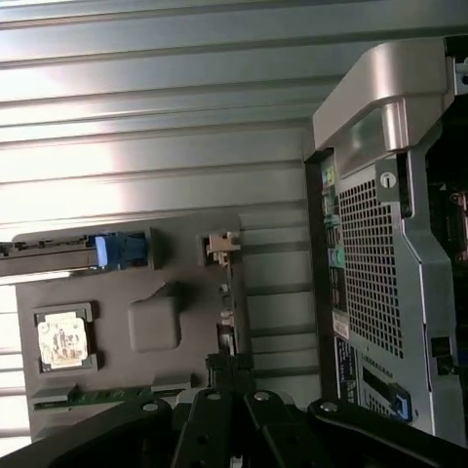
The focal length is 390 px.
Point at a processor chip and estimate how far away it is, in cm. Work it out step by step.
Position in the image: (63, 348)
Opposite edges: (59, 313), (65, 367)
Apparent size = sqrt((65 - 59)^2 + (367 - 313)^2) = 54 px
Physical size ≈ 4.9 cm
Depth = focal length * physical size / apparent size = 390 * 4.9 / 54 = 35.4 cm
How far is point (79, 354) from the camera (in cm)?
34.6
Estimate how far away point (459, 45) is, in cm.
20.0
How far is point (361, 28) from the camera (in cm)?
36.3
